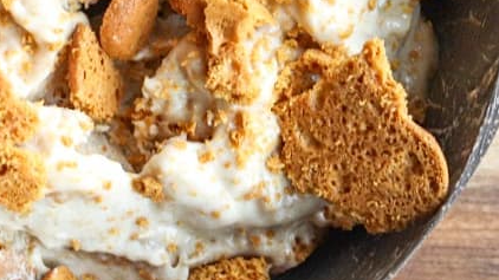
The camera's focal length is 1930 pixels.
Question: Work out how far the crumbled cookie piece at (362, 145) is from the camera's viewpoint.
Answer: 28.5 centimetres

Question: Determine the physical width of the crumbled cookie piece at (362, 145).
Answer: 2.0 centimetres

